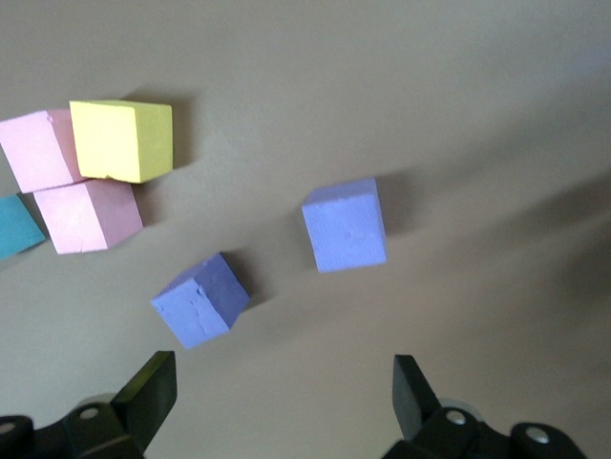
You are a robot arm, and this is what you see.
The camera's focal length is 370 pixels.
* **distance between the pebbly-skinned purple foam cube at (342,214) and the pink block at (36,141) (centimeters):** 27.5
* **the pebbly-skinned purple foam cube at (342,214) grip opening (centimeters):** 6.0
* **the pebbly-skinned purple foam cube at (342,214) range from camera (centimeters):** 29.5
